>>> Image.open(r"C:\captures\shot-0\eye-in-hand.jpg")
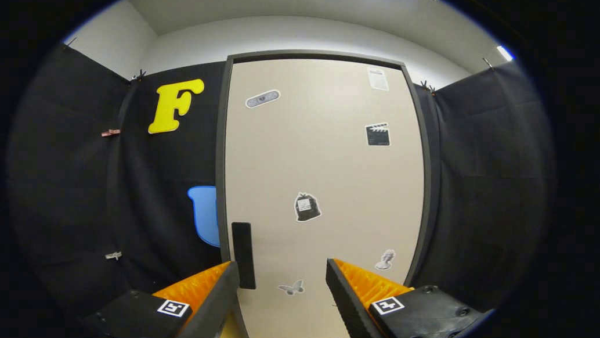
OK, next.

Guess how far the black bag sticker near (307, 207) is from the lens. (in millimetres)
The camera is 290 mm from the black bag sticker near (307, 207).
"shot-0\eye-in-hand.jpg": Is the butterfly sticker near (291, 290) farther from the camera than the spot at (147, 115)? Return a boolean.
False
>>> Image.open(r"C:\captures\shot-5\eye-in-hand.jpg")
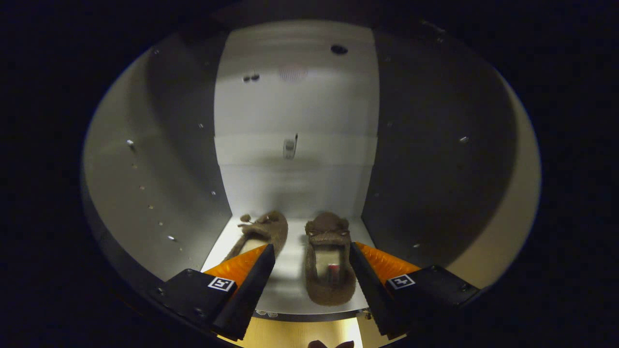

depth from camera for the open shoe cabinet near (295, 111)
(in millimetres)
It's roughly 265 mm from the lens.
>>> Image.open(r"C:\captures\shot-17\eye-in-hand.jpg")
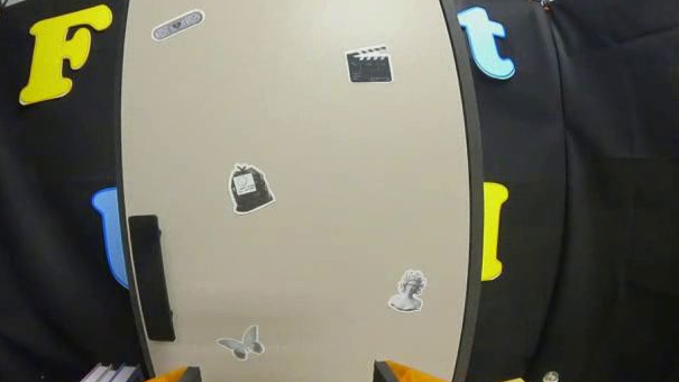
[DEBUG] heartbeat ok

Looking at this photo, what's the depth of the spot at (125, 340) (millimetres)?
718 mm.
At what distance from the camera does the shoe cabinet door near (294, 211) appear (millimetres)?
The depth is 346 mm.
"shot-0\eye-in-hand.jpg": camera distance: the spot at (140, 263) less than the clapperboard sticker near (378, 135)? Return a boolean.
False
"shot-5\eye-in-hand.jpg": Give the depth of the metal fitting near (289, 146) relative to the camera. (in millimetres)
About 295 mm.
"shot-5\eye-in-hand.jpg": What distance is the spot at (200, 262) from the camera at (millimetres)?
Maybe 204 mm.
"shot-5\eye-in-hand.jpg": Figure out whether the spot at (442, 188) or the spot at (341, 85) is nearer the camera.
It looks like the spot at (442, 188) is nearer.
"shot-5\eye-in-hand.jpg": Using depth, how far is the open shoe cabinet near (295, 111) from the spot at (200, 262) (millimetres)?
Looks like 379 mm.
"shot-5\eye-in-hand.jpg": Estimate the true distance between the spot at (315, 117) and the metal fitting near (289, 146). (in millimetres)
It's about 80 mm.
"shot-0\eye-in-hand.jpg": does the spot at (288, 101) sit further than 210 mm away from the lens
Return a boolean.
True
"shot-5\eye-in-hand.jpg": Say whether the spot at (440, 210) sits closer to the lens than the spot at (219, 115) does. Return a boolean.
True
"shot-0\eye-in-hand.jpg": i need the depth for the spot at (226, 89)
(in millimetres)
Roughly 305 mm.
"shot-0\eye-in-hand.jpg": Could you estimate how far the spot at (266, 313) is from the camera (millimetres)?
284 mm.
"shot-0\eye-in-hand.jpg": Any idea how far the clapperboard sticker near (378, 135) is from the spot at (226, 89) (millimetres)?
Approximately 285 mm.
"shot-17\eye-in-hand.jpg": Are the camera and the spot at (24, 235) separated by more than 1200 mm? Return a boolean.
False
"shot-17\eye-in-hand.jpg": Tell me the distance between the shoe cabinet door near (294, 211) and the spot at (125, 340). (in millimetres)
It comes to 722 mm.
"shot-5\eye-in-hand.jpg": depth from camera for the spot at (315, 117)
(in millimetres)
Its depth is about 271 mm.
